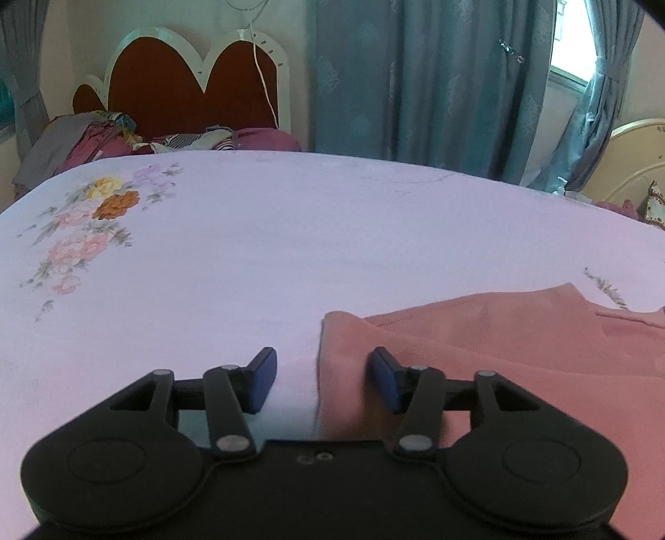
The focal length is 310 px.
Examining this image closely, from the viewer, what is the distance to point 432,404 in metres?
0.078

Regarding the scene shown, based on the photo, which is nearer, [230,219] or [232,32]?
[230,219]

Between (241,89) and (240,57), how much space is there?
0.138m

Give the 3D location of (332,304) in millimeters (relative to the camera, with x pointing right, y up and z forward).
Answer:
(5, -15, 190)

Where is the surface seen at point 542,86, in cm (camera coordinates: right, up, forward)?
(75.0, 66.8, 70.4)

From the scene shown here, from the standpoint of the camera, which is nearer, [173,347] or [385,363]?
[385,363]

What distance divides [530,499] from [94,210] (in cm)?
40.6

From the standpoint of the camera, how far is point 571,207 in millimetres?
299

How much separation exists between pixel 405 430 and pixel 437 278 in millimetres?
159

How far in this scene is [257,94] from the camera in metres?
1.056

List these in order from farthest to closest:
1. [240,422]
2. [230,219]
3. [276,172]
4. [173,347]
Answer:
1. [276,172]
2. [230,219]
3. [173,347]
4. [240,422]

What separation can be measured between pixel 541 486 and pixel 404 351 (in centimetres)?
11.2

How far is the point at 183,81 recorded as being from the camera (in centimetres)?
105.1

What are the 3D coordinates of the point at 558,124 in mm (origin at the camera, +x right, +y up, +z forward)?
(955, 637, 867)

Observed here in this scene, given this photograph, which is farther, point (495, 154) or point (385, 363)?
point (495, 154)

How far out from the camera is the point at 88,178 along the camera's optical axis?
0.351 m

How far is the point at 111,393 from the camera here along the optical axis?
0.135 meters

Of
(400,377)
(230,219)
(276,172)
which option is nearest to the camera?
(400,377)

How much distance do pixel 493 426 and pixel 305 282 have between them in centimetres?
15.6

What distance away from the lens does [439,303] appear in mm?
183

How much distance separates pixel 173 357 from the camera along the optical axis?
157mm

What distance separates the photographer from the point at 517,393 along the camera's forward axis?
0.078 metres

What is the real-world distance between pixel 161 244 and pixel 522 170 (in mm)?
1187
